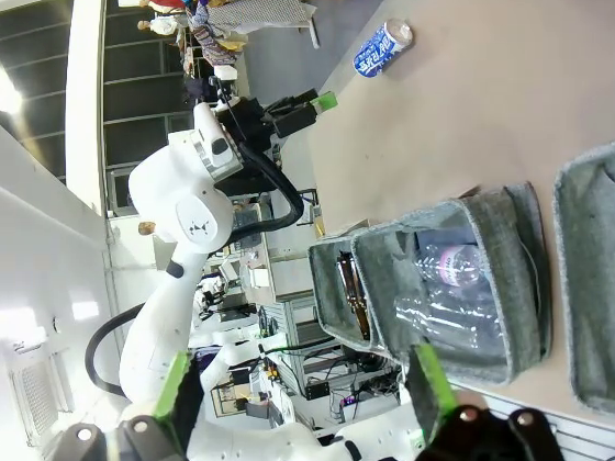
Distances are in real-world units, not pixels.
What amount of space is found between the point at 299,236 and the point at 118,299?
3.71m

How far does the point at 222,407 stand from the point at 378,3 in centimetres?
372.7

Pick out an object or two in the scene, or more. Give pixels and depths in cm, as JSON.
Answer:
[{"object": "blue can", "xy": [382, 51], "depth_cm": 58.8}]

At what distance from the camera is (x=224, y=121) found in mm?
549

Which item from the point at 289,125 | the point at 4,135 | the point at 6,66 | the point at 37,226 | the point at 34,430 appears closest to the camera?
the point at 289,125

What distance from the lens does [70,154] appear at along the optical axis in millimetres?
5408

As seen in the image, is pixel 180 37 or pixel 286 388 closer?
pixel 286 388

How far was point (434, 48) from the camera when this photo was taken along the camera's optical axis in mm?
522

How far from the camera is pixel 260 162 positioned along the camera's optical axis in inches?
21.85

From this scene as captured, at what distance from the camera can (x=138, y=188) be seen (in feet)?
1.81

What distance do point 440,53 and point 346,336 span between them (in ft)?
1.99

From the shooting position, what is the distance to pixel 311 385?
2467mm

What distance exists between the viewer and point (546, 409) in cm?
40.3

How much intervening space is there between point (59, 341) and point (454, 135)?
3.87 m

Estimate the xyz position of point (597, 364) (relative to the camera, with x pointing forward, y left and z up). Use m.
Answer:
(0.285, -0.276, -0.124)

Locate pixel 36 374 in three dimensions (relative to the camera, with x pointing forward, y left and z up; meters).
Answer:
(2.467, 2.150, -1.136)

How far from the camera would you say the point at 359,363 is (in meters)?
2.51

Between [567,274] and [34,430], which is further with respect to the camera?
[34,430]
